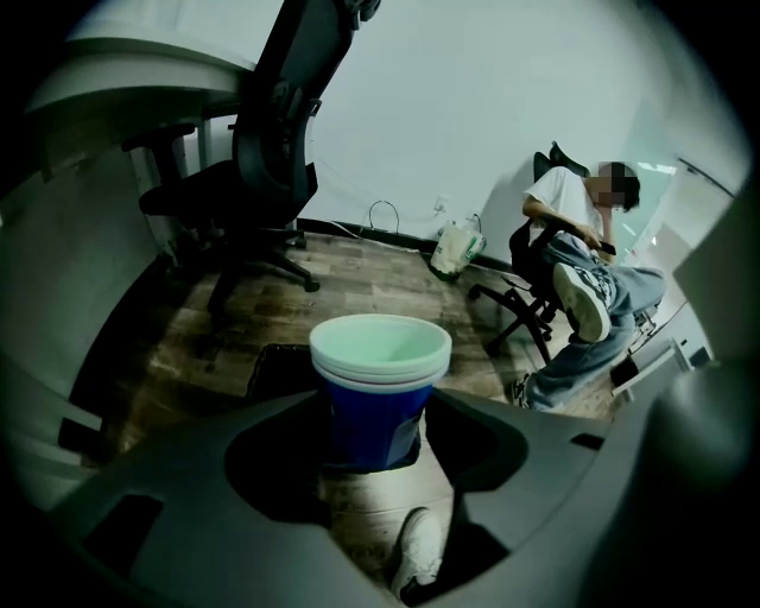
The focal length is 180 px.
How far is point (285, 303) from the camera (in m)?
0.681
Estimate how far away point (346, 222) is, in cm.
106.2
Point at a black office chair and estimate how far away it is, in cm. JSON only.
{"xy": [267, 179], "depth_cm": 35.0}
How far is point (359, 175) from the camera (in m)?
0.851
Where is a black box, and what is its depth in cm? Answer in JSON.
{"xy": [276, 369], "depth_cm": 27.2}
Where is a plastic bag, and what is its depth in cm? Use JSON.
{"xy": [458, 251], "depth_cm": 93.9}
